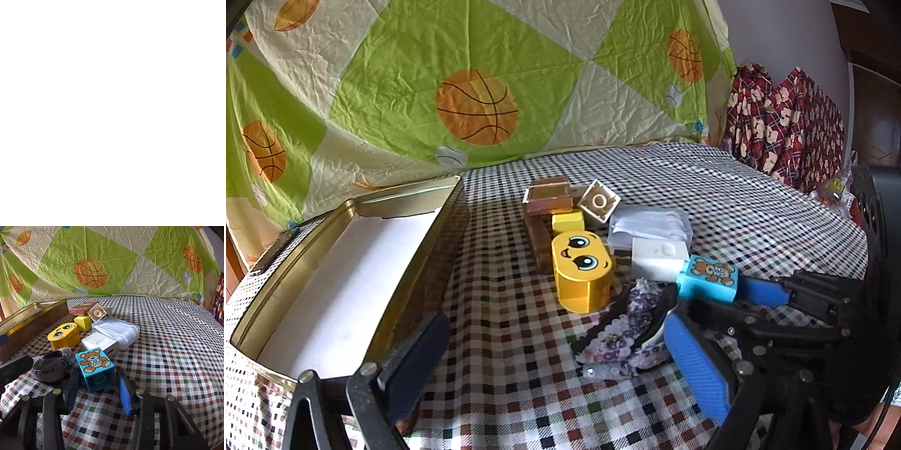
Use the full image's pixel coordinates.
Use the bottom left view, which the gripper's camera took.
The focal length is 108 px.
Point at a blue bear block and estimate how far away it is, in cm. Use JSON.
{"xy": [95, 368], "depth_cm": 10.1}
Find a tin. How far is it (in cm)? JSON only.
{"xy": [30, 320], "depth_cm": 21.5}
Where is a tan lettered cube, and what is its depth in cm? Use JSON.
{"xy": [97, 312], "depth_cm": 21.4}
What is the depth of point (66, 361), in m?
0.129
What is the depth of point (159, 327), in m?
0.215
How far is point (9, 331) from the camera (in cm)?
16.8
